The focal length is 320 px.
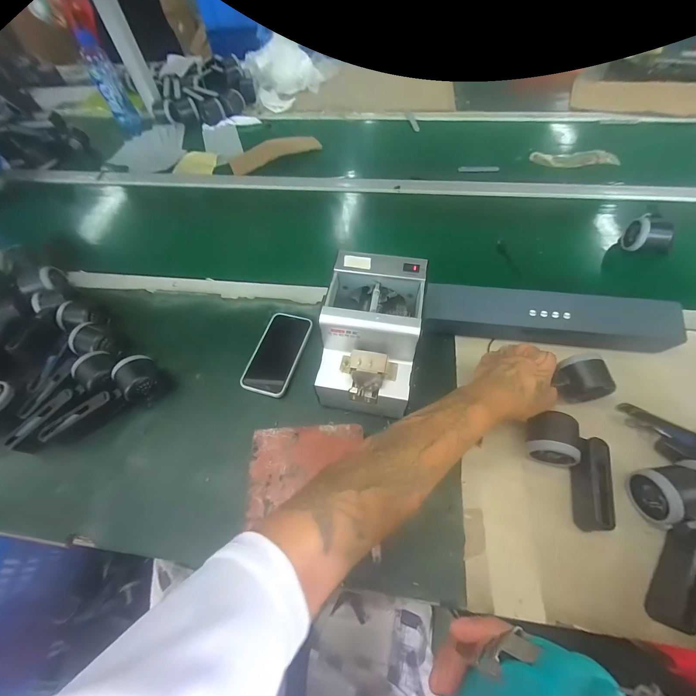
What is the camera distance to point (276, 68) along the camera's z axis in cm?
105.7

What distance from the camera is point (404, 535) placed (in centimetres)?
38.9

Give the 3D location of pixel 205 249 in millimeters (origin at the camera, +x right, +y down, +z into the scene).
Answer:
(-611, -420, 1374)

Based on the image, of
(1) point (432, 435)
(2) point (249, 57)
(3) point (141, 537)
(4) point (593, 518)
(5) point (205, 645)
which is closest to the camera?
(5) point (205, 645)

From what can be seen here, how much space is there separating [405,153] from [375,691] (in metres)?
1.19

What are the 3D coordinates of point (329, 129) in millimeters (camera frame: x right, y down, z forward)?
(-51, -603, 886)

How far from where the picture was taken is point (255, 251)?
5.058ft

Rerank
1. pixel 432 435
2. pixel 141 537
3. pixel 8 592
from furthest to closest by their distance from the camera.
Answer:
pixel 8 592
pixel 141 537
pixel 432 435

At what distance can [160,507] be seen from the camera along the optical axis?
42.4cm

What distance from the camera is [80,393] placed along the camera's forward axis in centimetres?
47.9

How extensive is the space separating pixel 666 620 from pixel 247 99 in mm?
1389

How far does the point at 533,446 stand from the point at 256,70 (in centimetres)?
135.0

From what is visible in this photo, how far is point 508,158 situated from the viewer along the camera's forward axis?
3.186 feet

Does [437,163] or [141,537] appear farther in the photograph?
[437,163]

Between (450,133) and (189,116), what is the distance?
78.4cm

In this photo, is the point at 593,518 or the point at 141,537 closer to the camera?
the point at 593,518

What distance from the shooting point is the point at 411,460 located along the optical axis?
0.922ft

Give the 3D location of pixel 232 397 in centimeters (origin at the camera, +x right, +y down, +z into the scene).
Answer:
(-17.8, 7.6, 49.3)

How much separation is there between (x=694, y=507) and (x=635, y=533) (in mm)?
66

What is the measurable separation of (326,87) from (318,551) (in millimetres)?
1277

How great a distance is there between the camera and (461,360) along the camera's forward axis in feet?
1.67

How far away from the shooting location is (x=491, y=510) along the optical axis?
0.40m

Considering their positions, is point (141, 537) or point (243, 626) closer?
point (243, 626)
